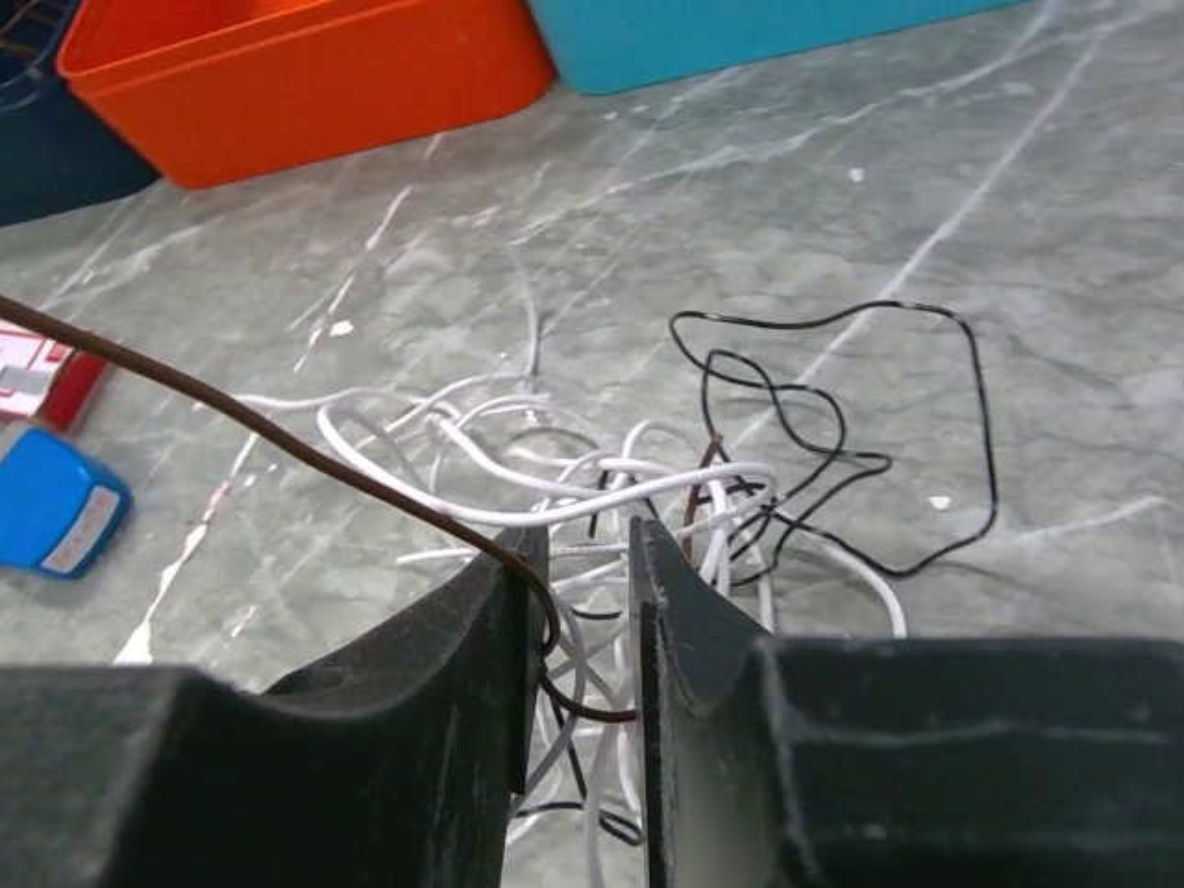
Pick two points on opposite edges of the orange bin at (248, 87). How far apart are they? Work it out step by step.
Real size ≈ 17.6 cm
Edge pixels: (74, 94), (541, 94)
Apparent size = 541 − 74 = 467 px
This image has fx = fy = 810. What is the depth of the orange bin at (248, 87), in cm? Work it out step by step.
Distance from the camera = focal length × real size / apparent size = 810 × 17.6 / 467 = 30.5 cm
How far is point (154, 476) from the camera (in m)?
0.276
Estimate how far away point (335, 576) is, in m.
0.236
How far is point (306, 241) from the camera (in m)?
0.307
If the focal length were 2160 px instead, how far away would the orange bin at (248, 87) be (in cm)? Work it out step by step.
Distance from the camera = focal length × real size / apparent size = 2160 × 17.6 / 467 = 81.4 cm
